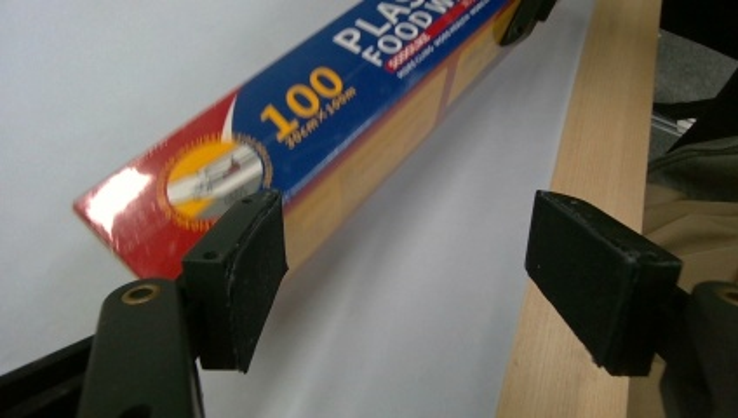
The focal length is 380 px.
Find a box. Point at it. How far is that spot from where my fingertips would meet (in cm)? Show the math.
Where the fingertips would meet: at (402, 215), depth ~ 11.2 cm
Box: at (310, 133), depth ~ 13.8 cm
Ahead = object depth - fingertip depth = 13.8 - 11.2 = 2.6 cm
Right of the fingertips ~ -3.1 cm
Down from the fingertips ~ -3.0 cm
Total distance = sqrt(ahead**2 + right**2 + down**2) = sqrt(2.6**2 + (-3.1)**2 + (-3.0)**2) = 5.0 cm
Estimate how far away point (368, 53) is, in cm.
15.5
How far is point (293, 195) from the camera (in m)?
0.129
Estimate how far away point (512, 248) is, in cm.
21.8
